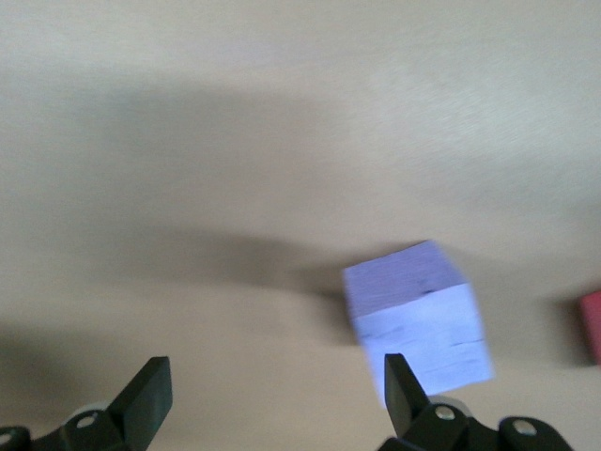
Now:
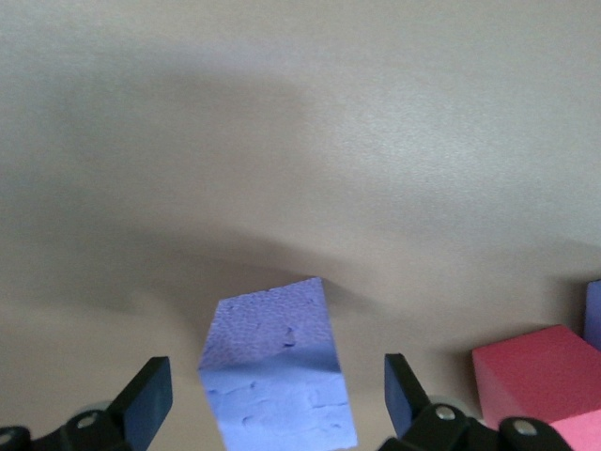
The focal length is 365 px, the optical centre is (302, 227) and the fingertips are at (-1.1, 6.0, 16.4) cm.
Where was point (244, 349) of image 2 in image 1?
[387, 299]
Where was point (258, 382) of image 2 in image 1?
[404, 326]
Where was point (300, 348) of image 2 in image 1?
[436, 293]
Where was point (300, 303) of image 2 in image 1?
[422, 261]
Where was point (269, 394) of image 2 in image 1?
[414, 335]
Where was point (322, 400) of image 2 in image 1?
[459, 338]
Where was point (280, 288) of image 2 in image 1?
[397, 253]
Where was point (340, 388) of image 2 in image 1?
[475, 327]
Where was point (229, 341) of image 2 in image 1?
[371, 295]
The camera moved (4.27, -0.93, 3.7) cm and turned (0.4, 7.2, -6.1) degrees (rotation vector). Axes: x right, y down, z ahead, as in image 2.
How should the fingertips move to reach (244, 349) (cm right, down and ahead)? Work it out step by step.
Same point in image 1: (387, 299)
Lens distortion: small
Corrected for the turn = (387, 299) rotated by (-0.4, -7.2, 6.1) degrees = (332, 306)
Parallax in x = 332 − 244 = 88 px
Pixels from centre = 332 − 302 = 30 px
Depth = (focal length × move right − pixels from centre × move ahead) / parallax = (365 × 4.27 − 30 × 3.7) / 88 = (1558.55 − 111) / 88 = 1447.55 / 88 = 16.4 cm
Right of the camera = (x − centre x) × depth / focal length = (244 − 302) × 16.4 / 365 = -2.6 cm
Down from the camera = (y − centre y) × depth / focal length = (349 − 227) × 16.4 / 365 = 5.5 cm
Offset = (right, down, depth) − fingertips = (-2.6, 5.5, 16.4) − (-1.1, 6.0, 16.4) = (-1.5, -0.5, 0.0) cm
If I closed now, would that point be between the fingertips? yes
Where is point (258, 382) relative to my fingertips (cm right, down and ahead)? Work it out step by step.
Same point in image 1: (404, 326)
Lens distortion: small
Corrected for the turn = (404, 326) rotated by (-0.4, -7.2, 6.1) degrees = (345, 334)
Parallax in x = 345 − 258 = 87 px
Pixels from centre = 345 − 302 = 43 px
Depth = (focal length × move right − pixels from centre × move ahead) / parallax = (365 × 4.27 − 43 × 3.7) / 87 = (1558.55 − 159.1) / 87 = 1399.45 / 87 = 16.1 cm
Right of the camera = (x − centre x) × depth / focal length = (258 − 302) × 16.1 / 365 = -1.9 cm
Down from the camera = (y − centre y) × depth / focal length = (382 − 227) × 16.1 / 365 = 6.8 cm
Offset = (right, down, depth) − fingertips = (-1.9, 6.8, 16.1) − (-1.1, 6.0, 16.4) = (-0.8, 0.8, -0.3) cm
If I closed now, would that point be between the fingertips? yes
